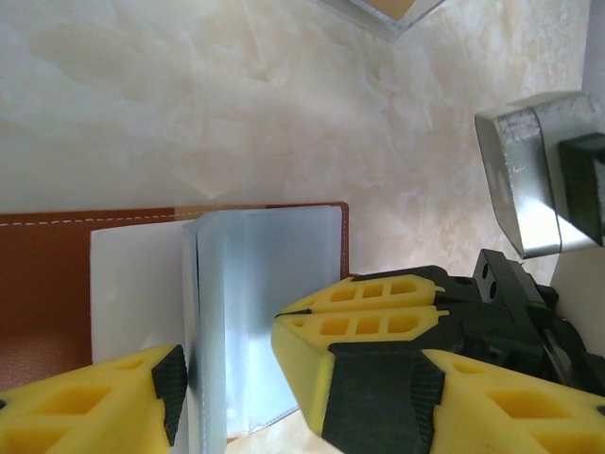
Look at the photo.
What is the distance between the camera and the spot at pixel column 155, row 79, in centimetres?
13.1
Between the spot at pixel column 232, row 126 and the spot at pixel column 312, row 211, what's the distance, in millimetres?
53
